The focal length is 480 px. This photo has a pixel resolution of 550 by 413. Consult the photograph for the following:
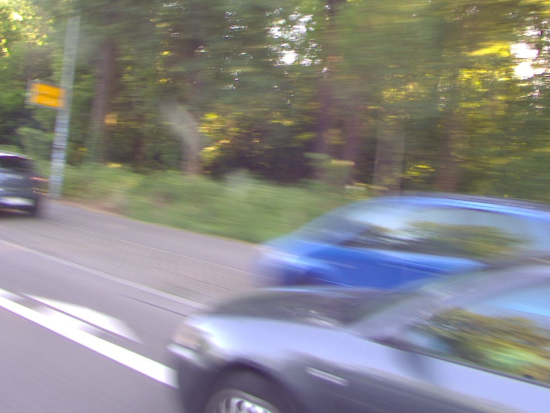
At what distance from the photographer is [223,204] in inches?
465

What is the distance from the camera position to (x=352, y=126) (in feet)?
55.2

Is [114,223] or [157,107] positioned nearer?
[114,223]

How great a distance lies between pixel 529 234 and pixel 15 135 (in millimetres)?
21972

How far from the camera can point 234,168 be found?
84.8 feet

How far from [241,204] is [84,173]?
9720 mm

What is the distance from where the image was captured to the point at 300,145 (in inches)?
870

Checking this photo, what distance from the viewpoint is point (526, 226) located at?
4.42m

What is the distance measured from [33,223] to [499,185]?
1142 centimetres

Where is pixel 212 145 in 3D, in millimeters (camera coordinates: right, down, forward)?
(-3481, -3336, 27186)

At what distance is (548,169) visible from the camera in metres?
11.4

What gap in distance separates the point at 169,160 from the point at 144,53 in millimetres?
16506

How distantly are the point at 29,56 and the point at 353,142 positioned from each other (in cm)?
2549

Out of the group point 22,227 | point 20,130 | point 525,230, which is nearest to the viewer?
point 525,230

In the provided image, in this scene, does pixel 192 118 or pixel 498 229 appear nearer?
pixel 498 229

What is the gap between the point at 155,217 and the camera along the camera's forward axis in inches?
515

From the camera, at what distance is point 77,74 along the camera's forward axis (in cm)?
2077

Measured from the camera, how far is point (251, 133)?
25.1 m

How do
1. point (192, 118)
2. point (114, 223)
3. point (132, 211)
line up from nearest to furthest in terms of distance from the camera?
point (114, 223) < point (132, 211) < point (192, 118)

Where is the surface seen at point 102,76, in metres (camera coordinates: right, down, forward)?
(-6.51, -4.75, 18.43)

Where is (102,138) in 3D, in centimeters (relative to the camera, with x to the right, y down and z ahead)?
(-653, -251, 1853)

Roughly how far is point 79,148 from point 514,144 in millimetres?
18474

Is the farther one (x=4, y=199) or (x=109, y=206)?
(x=109, y=206)
